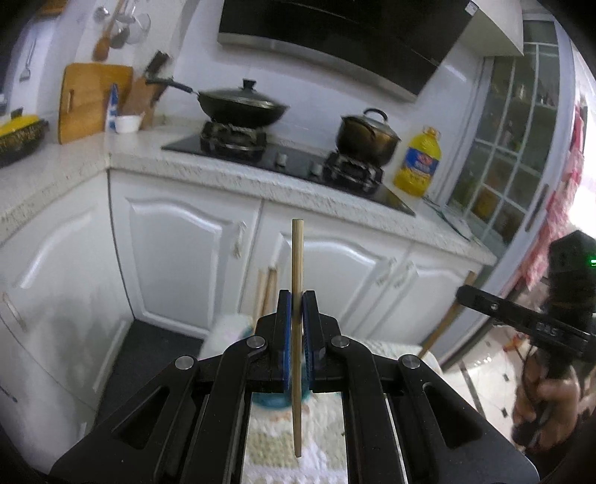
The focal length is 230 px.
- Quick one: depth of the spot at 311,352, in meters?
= 0.077
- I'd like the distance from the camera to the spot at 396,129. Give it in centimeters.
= 95.3
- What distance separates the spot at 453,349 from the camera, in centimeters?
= 80.9
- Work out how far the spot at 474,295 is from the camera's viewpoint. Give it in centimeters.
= 15.2
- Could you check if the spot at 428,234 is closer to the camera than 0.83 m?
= Yes.
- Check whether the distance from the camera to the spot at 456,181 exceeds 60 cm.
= Yes.
